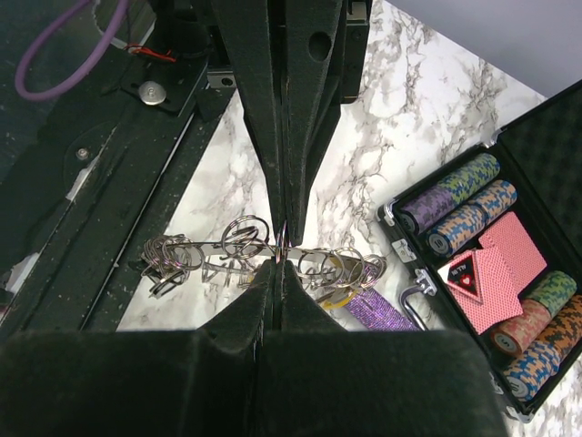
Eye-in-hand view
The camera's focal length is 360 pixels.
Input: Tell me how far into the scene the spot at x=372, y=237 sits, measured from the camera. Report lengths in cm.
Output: 44.7
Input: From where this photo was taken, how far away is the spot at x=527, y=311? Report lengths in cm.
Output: 43.7
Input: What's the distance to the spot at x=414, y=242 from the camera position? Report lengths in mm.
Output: 416
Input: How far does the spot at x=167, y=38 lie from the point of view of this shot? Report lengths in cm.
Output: 40.5
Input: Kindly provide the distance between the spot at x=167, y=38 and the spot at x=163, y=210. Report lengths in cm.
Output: 19.9
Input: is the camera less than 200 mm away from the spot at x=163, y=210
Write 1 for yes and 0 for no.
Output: 0
